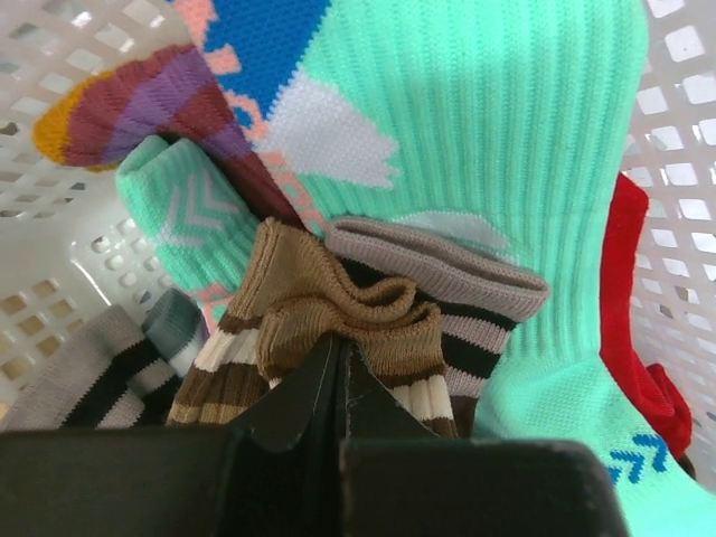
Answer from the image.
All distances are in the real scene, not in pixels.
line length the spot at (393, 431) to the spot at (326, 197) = 6.0 cm
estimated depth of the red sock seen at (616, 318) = 13.7 cm
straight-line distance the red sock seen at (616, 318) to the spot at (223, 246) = 12.3 cm
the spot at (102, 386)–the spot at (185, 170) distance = 10.2 cm
